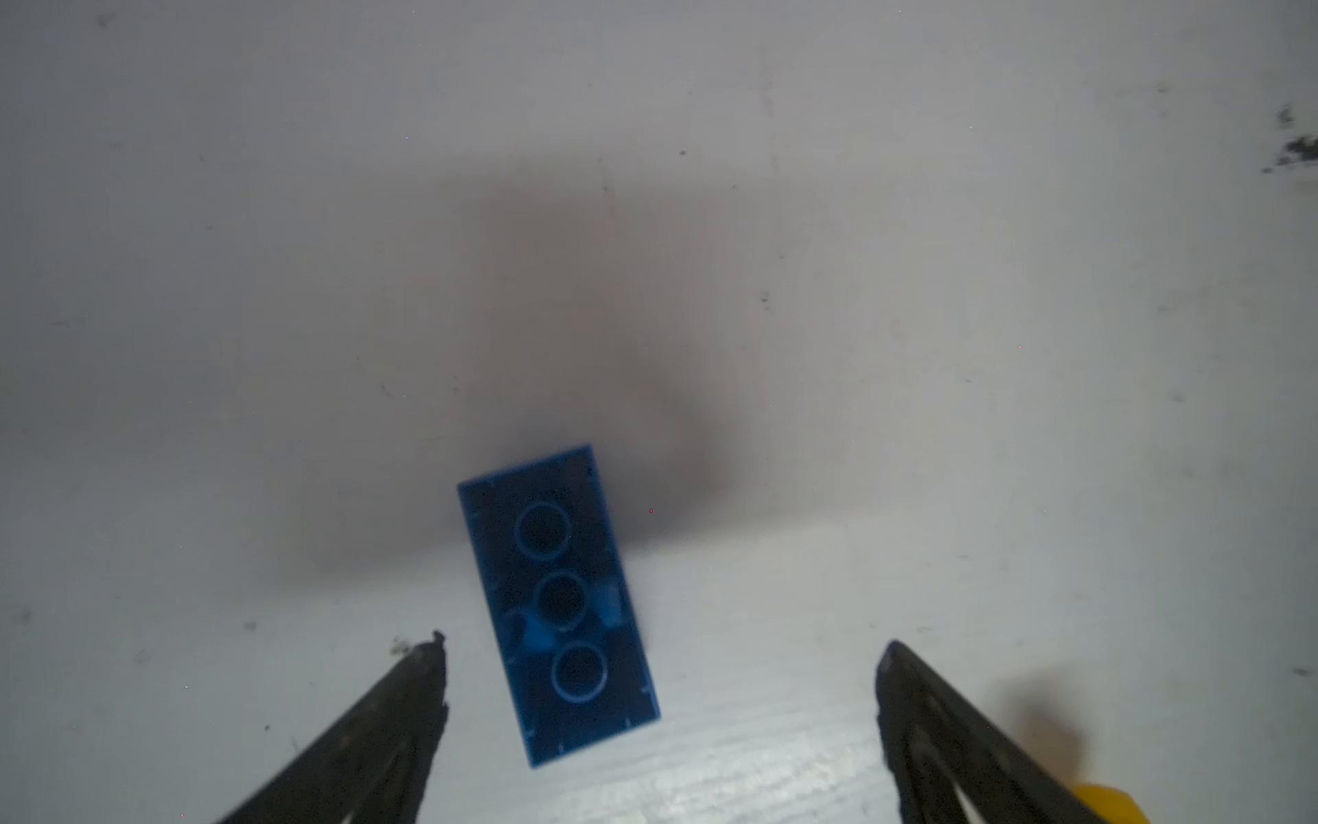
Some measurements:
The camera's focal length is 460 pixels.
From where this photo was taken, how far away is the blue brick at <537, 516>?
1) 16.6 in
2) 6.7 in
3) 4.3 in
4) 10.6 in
3
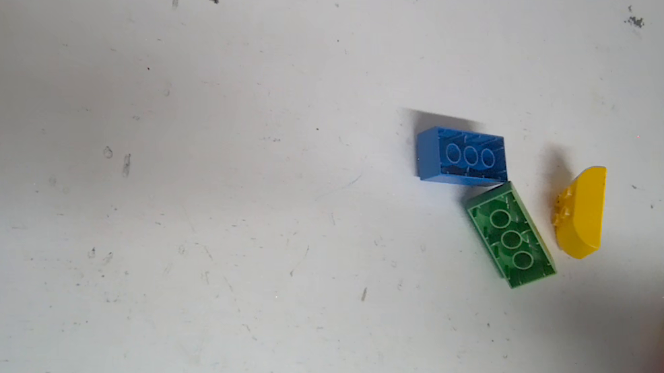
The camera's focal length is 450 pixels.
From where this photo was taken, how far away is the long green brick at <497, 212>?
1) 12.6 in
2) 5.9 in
1
